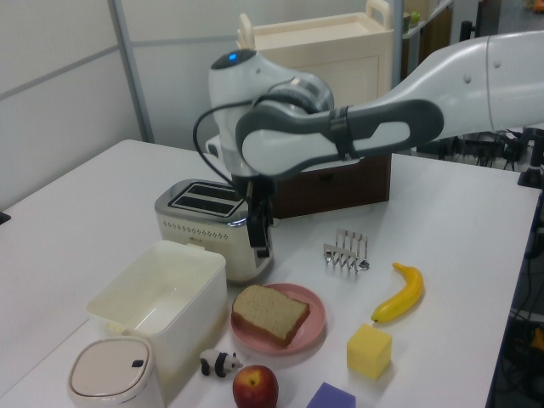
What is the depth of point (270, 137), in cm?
63.5
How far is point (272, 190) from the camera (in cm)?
84.0
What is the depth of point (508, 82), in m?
0.557
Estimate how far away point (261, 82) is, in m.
0.717
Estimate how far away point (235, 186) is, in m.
0.841
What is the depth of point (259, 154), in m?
0.647
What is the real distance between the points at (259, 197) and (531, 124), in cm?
40.6
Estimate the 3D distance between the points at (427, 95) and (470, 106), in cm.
5.1
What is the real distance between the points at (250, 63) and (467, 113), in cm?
29.2
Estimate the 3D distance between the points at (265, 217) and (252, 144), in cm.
24.2
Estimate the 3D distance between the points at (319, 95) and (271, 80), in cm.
6.9
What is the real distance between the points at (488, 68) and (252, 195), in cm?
40.1
